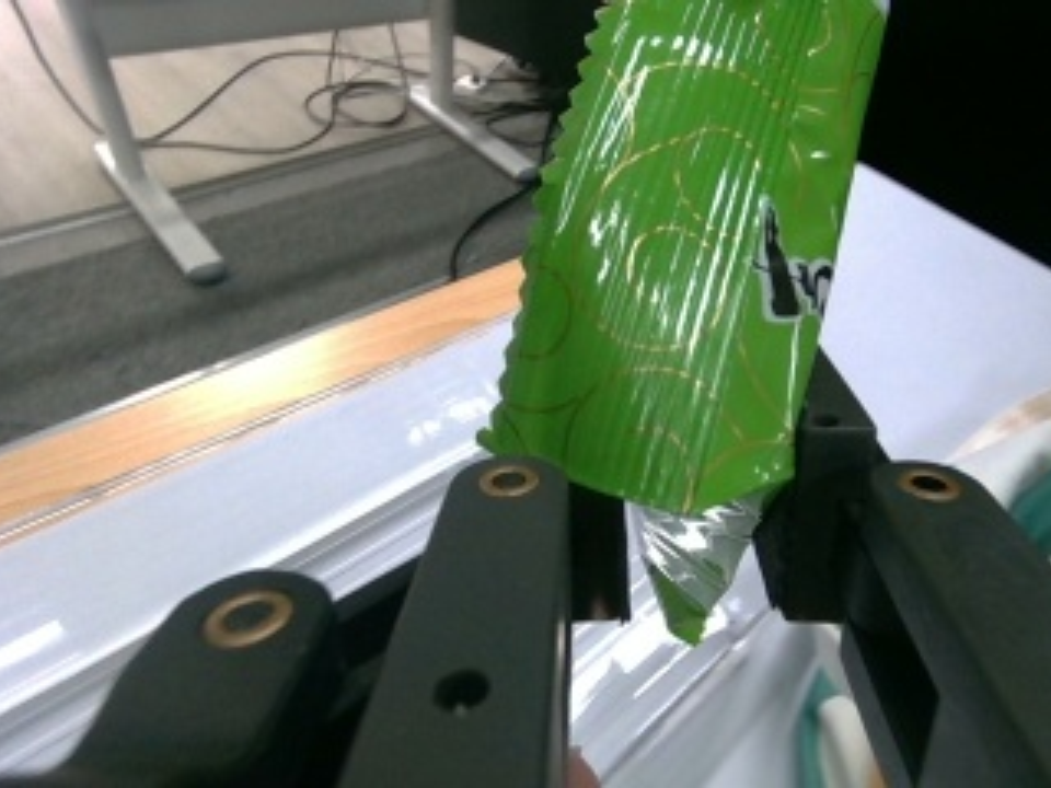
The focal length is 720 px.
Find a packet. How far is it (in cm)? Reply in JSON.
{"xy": [691, 261], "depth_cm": 8.9}
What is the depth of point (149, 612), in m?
0.26
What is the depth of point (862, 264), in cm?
52.4
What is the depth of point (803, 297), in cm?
9.1
